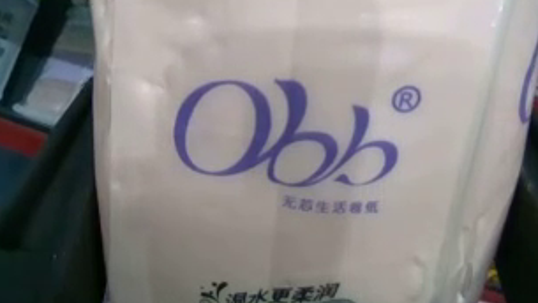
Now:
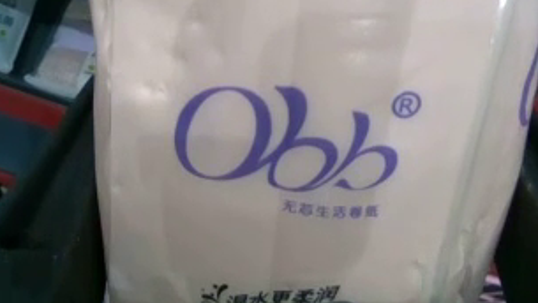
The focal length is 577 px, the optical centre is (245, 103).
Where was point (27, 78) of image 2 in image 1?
[15, 107]
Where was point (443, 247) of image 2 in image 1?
moved
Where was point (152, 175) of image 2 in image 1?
moved
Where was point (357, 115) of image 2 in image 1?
moved
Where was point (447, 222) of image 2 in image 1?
moved
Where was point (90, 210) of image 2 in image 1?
on the gripper
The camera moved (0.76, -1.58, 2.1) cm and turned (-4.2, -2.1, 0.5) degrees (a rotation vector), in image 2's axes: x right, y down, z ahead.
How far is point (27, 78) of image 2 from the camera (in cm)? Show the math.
In image 1: (15, 107)
Lens distortion: small
Corrected for the turn = (15, 107) rotated by (4.2, 2.1, -0.5) degrees = (39, 67)
Shift in x = 39 - 27 = 12 px
Pixels from centre = 39 - 245 = -206 px
Depth = (focal length · move right - pixels from centre · move ahead) / shift = (577 · 0.76 - (-206) · 2.1) / 12 = (438.52 - (-432.6)) / 12 = 871.12 / 12 = 72.6 cm
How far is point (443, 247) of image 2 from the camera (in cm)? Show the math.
In image 1: it moved, so can't triangulate
Estimated depth ≈ 8.3 cm
